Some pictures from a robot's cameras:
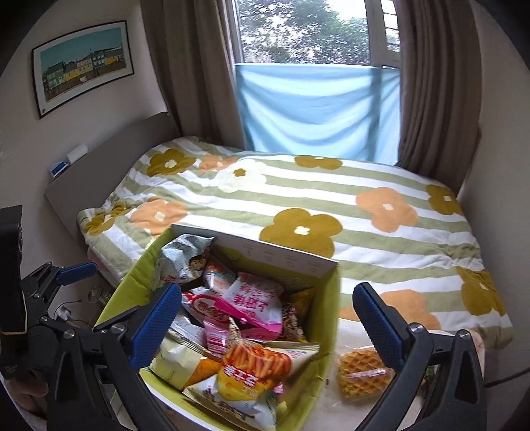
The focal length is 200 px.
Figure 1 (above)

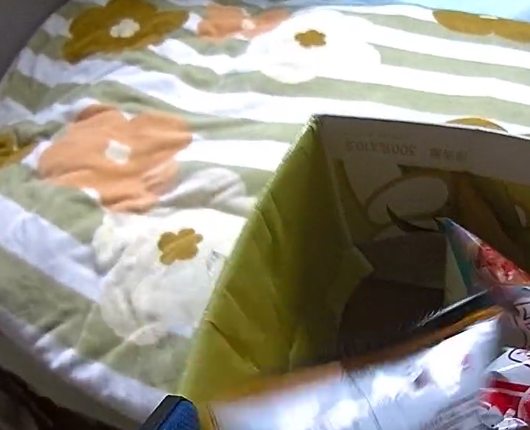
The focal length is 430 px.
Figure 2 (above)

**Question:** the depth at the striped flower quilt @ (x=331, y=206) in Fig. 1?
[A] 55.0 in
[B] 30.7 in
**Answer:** B

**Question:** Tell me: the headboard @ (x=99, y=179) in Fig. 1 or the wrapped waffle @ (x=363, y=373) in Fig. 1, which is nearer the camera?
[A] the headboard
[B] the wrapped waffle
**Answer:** B

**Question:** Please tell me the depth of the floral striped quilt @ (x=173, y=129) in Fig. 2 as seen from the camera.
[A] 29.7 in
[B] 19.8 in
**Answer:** A

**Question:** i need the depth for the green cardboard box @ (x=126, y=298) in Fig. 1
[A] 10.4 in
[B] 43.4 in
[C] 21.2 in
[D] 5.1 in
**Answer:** A

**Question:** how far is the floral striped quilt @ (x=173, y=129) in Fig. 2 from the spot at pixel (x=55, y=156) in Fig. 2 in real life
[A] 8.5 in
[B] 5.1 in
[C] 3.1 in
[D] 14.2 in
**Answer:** A

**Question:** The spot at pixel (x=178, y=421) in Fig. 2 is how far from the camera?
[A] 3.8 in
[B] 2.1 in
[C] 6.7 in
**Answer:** A

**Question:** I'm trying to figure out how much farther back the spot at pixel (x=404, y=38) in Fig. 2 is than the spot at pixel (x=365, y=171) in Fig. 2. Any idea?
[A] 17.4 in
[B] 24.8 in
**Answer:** B

